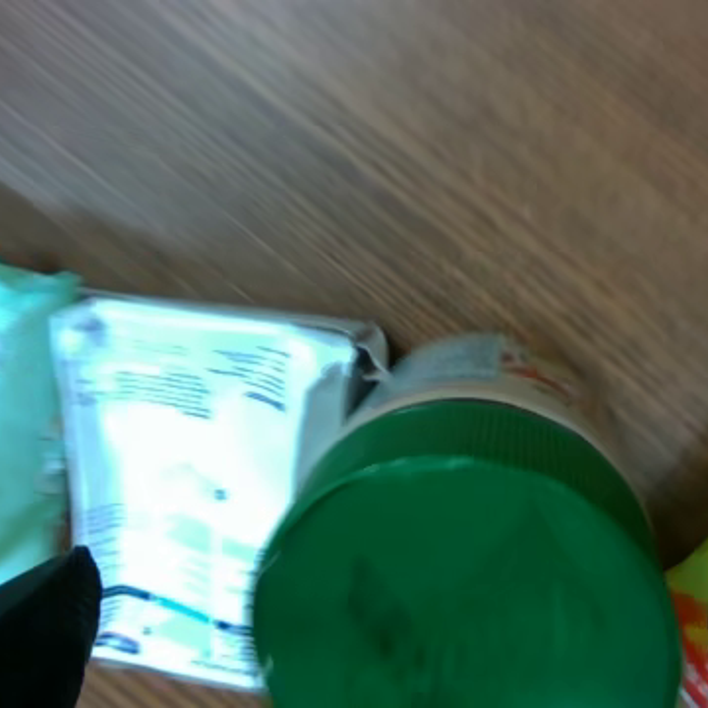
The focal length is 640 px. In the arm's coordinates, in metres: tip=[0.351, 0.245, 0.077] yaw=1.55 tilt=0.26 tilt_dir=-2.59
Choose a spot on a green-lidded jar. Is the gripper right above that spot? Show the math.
Green-lidded jar: pixel (461, 590)
Going straight down, the gripper lands at: (403, 586)
Offset right in the picture ~ 0.009 m
Offset up in the picture ~ 0.000 m
Picture right, in the arm's axes = (cos(yaw), sin(yaw)) = (cos(1.55), sin(1.55)) = (0.021, 1.000)
Picture up, in the arm's axes = (-sin(yaw), cos(yaw)) = (-1.000, 0.021)
Move = offset right * picture right + offset up * picture up = 0.009 * (0.021, 1.000) + 0.000 * (-1.000, 0.021) = (0.000, 0.009) m
Target = tip + move = (0.351, 0.245) + (0.000, 0.009) = (0.351, 0.254) m
Length of the move = sqrt(0.000**2 + 0.009**2) = 0.009 m
Lined up (within 0.02 m)? 0.009 < 0.02, so yes
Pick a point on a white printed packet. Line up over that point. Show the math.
White printed packet: pixel (211, 392)
Going straight down, the gripper lands at: (403, 586)
Offset right in the picture ~ -0.056 m
Offset up in the picture ~ 0.011 m
Picture right, in the arm's axes = (cos(yaw), sin(yaw)) = (cos(1.55), sin(1.55)) = (0.021, 1.000)
Picture up, in the arm's axes = (-sin(yaw), cos(yaw)) = (-1.000, 0.021)
Move = offset right * picture right + offset up * picture up = -0.056 * (0.021, 1.000) + 0.011 * (-1.000, 0.021) = (-0.012, -0.056) m
Target = tip + move = (0.351, 0.245) + (-0.012, -0.056) = (0.339, 0.189) m
Length of the move = sqrt((-0.012)**2 + (-0.056)**2) = 0.057 m
Lined up before moving (within 0.02 m)? 0.057 >= 0.02, so no
